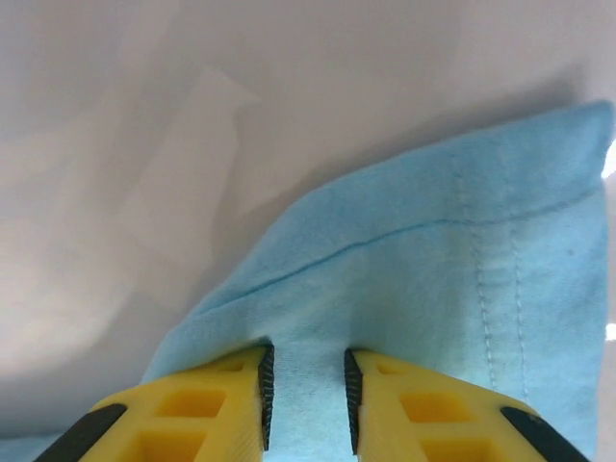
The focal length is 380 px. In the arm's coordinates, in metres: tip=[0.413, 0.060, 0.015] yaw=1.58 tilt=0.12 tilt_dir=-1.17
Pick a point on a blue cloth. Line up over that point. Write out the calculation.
Blue cloth: at (452, 257)
Where the gripper would land: (311, 365)
Offset right in the image: about 0.030 m
Offset up in the image: about 0.030 m
Image right, in the arm's axes = (cos(yaw), sin(yaw)) = (cos(1.58), sin(1.58)) = (-0.009, 1.000)
Image up, in the arm's axes = (-sin(yaw), cos(yaw)) = (-1.000, -0.009)
Move = offset right * image right + offset up * image up = 0.030 * (-0.009, 1.000) + 0.030 * (-1.000, -0.009) = (-0.030, 0.030) m
New position = tip + move = (0.413, 0.060) + (-0.030, 0.030) = (0.383, 0.090) m
Distance to move = sqrt((-0.030)^2 + 0.030^2) = 0.042 m
Lined up already (within 0.02 m)? 0.042 >= 0.02, so no
